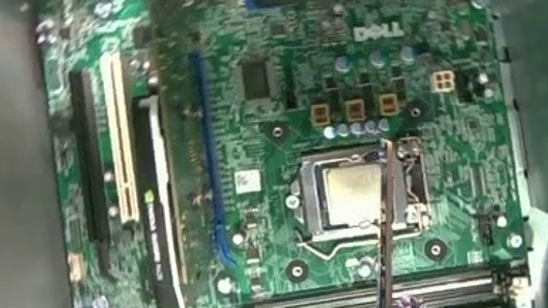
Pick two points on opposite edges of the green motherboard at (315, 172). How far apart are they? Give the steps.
Actual size: about 24.2 cm
Edge pixels: (60, 196), (509, 155)
Apparent size = sqrt((509 - 60)^2 + (196 - 155)^2) = 451 px
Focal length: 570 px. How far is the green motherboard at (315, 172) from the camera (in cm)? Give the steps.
Depth = focal length * actual size / apparent size = 570 * 24.2 / 451 = 30.6 cm
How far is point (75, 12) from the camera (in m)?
0.302
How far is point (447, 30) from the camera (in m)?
0.309
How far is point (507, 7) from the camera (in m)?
0.307
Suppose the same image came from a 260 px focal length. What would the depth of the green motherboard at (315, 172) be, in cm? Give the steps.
Depth = focal length * actual size / apparent size = 260 * 24.2 / 451 = 14.0 cm
